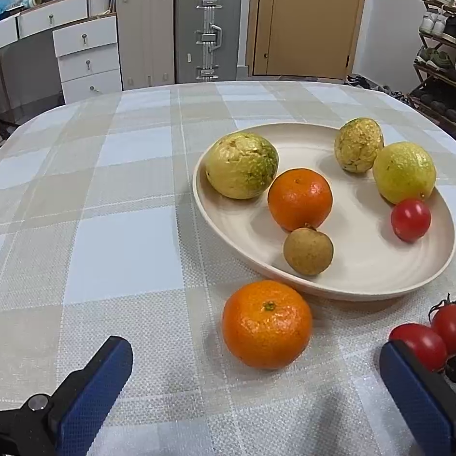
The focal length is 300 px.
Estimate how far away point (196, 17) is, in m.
1.13
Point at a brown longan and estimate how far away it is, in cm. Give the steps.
Pixel: (308, 250)
Edge pixels: (282, 247), (333, 257)
Apparent size = sqrt((333 - 282)^2 + (257 - 247)^2) = 52 px
Actual size ≈ 2.8 cm
Distance from the camera = focal length * actual size / apparent size = 300 * 2.8 / 52 = 16.2 cm
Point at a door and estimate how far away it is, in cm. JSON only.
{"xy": [306, 13], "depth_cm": 161.6}
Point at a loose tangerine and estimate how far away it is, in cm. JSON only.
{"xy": [266, 323], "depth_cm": 11.7}
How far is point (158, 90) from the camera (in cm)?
39.0
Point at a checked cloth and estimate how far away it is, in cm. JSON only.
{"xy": [69, 239], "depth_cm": 17.9}
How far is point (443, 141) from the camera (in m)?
0.37
